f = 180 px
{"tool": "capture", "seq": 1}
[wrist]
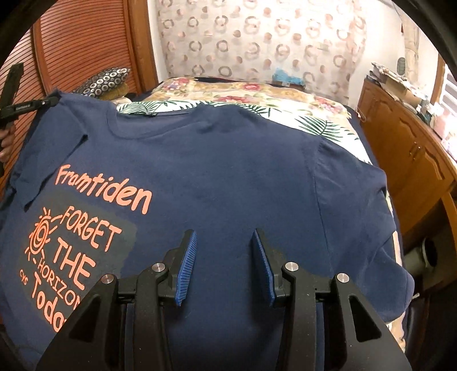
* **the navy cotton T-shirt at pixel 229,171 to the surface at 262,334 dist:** 139 millimeters
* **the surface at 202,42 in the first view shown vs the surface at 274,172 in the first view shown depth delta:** 1266 millimeters
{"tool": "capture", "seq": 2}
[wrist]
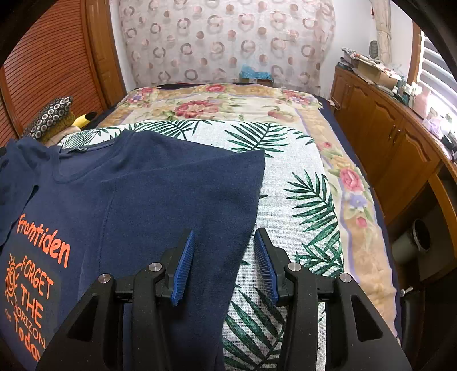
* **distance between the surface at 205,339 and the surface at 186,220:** 89 millimeters
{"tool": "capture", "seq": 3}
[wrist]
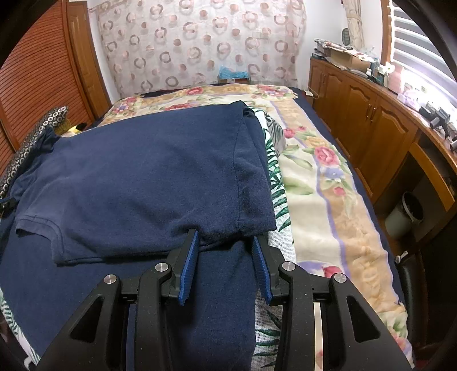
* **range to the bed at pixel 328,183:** 492 millimeters
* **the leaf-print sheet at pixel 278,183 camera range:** 159 millimeters
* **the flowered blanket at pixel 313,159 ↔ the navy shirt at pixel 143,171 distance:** 580 millimeters
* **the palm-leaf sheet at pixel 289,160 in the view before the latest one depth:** 178 millimeters
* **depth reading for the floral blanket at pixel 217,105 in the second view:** 895 millimeters
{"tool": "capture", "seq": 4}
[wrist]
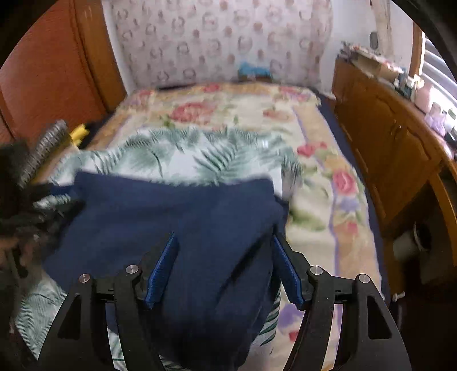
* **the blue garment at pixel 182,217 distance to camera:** 156 millimeters
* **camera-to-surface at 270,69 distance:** 1438 millimeters
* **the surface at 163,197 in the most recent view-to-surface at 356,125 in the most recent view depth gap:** 933 millimeters
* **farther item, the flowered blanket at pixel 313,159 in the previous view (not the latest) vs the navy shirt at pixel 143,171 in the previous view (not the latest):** the flowered blanket
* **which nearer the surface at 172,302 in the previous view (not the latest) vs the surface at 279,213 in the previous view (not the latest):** the surface at 172,302 in the previous view (not the latest)
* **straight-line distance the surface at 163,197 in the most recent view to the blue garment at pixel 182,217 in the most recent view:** 37 millimeters
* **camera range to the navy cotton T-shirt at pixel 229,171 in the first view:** 165 millimeters
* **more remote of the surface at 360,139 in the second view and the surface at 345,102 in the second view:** the surface at 345,102 in the second view
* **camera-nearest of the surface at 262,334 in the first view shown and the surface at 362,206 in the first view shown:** the surface at 262,334 in the first view shown
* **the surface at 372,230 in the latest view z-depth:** 398 millimeters
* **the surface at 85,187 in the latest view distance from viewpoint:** 183 millimeters
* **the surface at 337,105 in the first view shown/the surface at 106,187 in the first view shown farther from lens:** the surface at 337,105 in the first view shown
